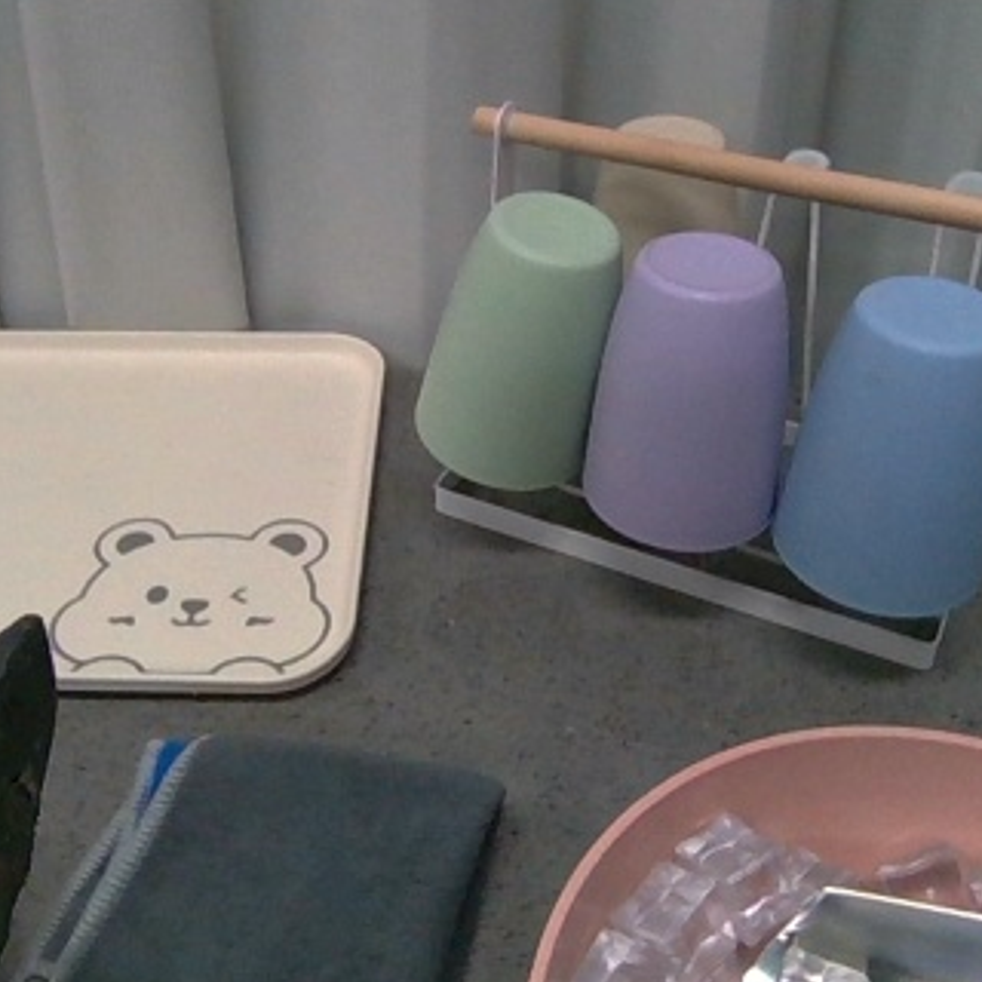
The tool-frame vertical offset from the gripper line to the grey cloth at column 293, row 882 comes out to 261 mm down.
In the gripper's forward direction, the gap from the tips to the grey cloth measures 176 mm.
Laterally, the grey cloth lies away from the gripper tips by 52 mm to the left.
